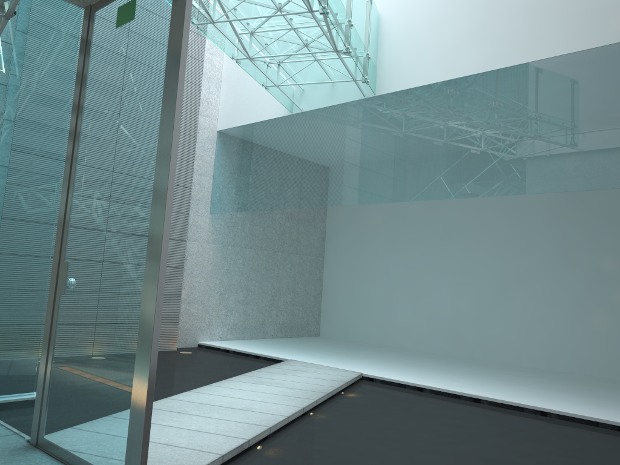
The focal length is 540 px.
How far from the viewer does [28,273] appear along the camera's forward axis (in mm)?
2649

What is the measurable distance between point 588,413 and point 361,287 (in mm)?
4279

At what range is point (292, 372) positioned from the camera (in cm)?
469

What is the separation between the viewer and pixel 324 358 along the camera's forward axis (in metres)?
5.78

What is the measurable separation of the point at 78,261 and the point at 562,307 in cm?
539

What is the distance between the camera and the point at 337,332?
26.3ft

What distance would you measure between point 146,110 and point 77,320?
92cm

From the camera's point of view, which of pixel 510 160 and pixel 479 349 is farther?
pixel 479 349

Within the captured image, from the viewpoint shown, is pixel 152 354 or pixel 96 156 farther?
pixel 96 156

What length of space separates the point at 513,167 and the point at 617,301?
2.52 metres

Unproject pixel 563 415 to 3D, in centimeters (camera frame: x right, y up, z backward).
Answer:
(179, -141, -377)

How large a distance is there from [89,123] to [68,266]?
2.13 ft

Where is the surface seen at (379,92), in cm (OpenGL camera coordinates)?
(68, 118, -524)

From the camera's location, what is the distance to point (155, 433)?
8.61ft

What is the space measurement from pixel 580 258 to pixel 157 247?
5394mm

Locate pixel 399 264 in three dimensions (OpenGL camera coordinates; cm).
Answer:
(125, -70, -747)

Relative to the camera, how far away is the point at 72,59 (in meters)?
2.67

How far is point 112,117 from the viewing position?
230cm

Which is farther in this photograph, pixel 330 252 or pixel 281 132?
pixel 330 252

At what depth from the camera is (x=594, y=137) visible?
12.8ft

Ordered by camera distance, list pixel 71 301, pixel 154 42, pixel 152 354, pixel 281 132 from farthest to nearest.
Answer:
pixel 281 132 > pixel 71 301 > pixel 154 42 > pixel 152 354

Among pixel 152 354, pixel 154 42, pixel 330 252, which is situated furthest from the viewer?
pixel 330 252

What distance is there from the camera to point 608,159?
382cm
